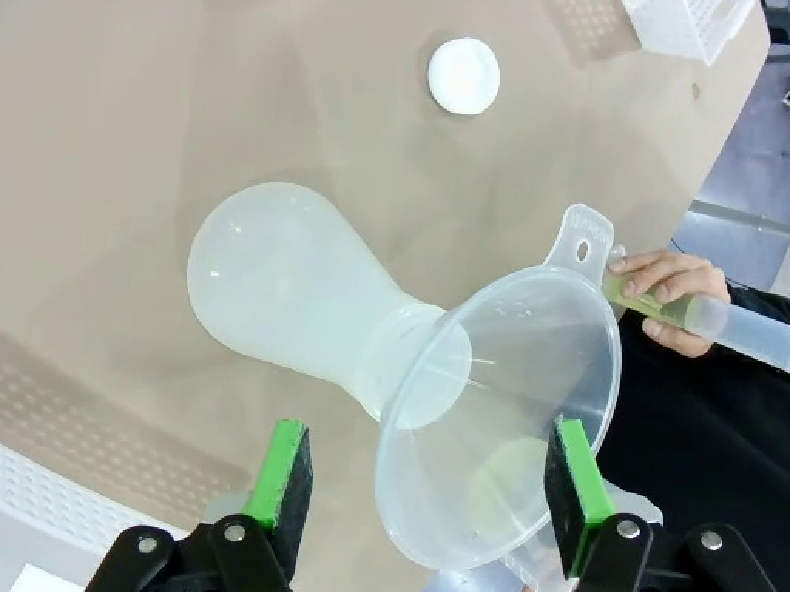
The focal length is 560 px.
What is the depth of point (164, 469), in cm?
32.9
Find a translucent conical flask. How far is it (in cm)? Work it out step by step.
Position in the image: (287, 285)
Endpoints: (264, 360), (351, 229)
Size in pixels = sqrt((351 - 264)**2 + (360 - 229)**2) = 157 px
Real size ~ 10.0 cm
Depth = focal length * real size / size in pixels = 560 * 10.0 / 157 = 35.7 cm
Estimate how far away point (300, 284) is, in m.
0.340
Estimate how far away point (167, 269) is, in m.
0.297
